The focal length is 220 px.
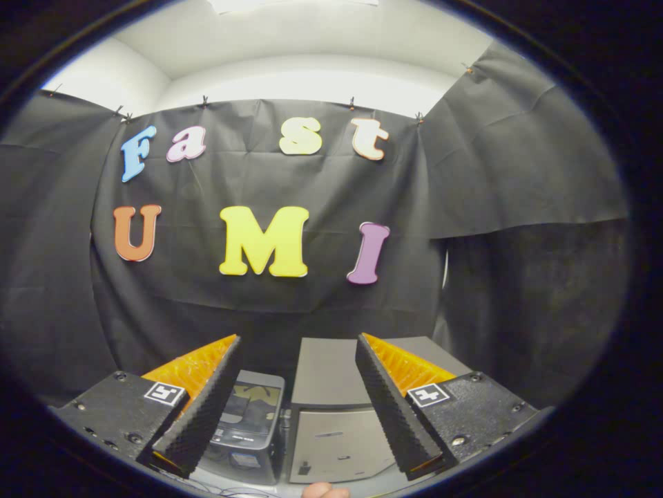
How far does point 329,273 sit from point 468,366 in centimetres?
76.4

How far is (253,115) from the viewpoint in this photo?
856mm

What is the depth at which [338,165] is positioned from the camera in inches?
35.62

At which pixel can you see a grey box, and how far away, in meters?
[340, 414], 0.284 meters

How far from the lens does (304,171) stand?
2.915ft

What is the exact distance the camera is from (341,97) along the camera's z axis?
935mm

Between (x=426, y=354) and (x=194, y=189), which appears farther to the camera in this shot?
(x=194, y=189)

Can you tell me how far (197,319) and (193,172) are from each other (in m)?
0.774

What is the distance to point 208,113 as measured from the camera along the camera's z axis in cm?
82.5

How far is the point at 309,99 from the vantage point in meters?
0.900

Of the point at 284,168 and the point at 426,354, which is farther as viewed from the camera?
the point at 284,168

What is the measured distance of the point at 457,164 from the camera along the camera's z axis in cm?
72.9

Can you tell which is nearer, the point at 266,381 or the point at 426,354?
the point at 426,354

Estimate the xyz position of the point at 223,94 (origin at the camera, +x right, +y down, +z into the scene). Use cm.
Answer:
(-57.5, -103.3, 84.6)

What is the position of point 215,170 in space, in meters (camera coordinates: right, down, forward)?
(-0.504, -0.406, 0.831)

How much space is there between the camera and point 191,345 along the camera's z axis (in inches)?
31.63

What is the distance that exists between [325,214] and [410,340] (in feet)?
2.028

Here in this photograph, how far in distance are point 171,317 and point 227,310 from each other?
0.313 meters
